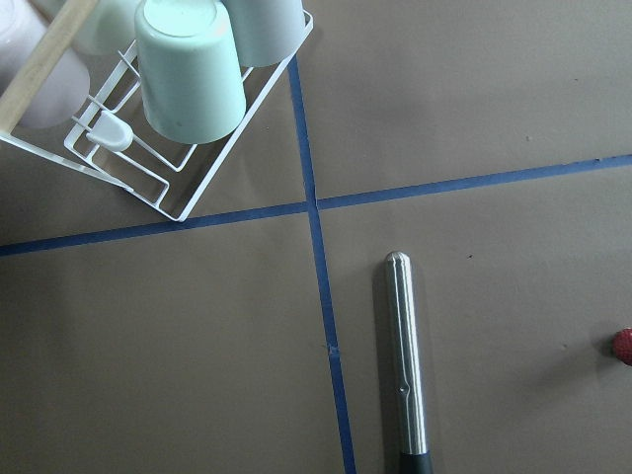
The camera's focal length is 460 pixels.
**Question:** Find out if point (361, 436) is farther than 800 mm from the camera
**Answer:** no

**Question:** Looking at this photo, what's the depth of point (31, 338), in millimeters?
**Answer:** ~421 mm

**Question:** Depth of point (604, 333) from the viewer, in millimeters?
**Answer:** ~409 mm

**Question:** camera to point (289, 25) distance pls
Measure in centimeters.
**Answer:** ~32.2 cm

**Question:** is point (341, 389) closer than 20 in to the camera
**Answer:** yes

